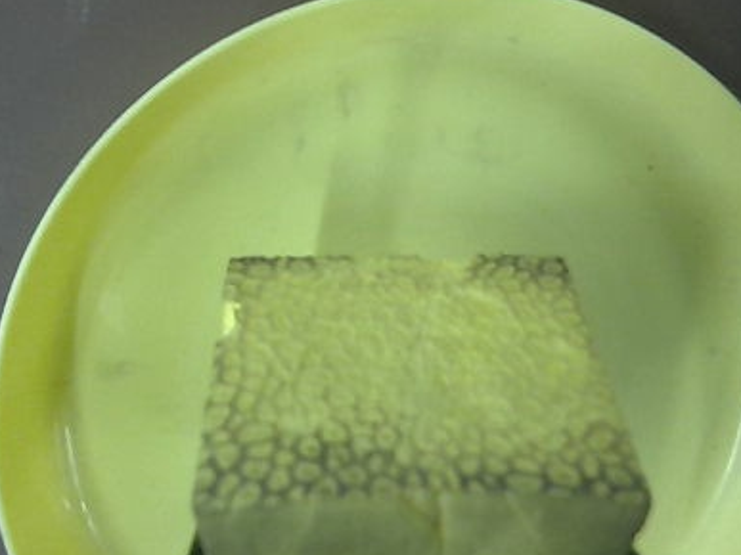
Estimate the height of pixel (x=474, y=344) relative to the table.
68 mm.
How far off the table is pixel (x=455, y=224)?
0 mm.
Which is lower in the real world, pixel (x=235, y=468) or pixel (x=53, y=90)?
Pixel (x=53, y=90).
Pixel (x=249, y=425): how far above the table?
77 mm.
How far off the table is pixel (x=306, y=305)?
59 mm.
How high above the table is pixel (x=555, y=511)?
91 mm.
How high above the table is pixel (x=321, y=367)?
70 mm.
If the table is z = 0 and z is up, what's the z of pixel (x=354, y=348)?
67 mm.
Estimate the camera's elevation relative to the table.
193 mm.
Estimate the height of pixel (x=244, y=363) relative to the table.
68 mm.
